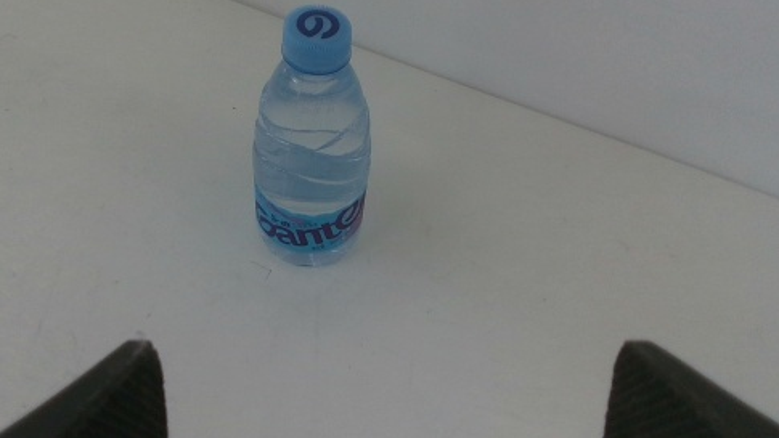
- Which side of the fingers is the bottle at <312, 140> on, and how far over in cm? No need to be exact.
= left 2
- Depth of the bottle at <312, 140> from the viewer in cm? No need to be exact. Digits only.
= 36
